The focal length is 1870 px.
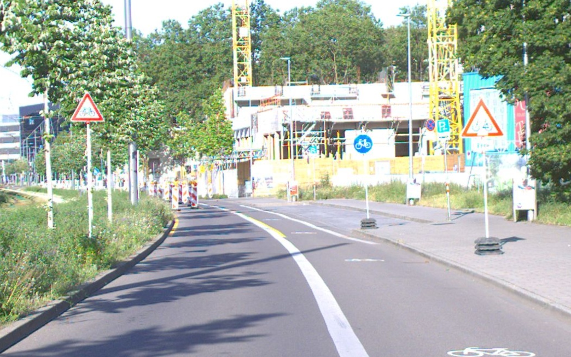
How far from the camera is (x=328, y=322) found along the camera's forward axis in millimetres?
20390

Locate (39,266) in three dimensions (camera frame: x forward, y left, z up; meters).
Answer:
(23.54, 3.10, -1.10)

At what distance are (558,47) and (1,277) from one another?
3601 centimetres

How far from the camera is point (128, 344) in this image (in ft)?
57.9

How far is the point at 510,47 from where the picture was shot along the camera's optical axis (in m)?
54.9

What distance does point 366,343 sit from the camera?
17836mm

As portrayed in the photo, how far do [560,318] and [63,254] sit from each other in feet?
25.1

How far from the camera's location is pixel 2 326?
1783cm

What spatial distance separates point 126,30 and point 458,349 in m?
27.6

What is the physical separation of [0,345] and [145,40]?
93.3 ft

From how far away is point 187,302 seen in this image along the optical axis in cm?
2366

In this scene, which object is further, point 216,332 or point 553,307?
point 553,307

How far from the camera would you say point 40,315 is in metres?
19.9

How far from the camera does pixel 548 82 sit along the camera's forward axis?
51.8m

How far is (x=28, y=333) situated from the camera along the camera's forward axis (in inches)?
691

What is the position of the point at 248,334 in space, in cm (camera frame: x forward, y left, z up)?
(1895, 38, -157)

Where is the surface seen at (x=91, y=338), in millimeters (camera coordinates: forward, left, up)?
(18198, 1890, -1544)

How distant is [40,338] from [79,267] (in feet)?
22.6

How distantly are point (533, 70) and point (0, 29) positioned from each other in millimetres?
32071
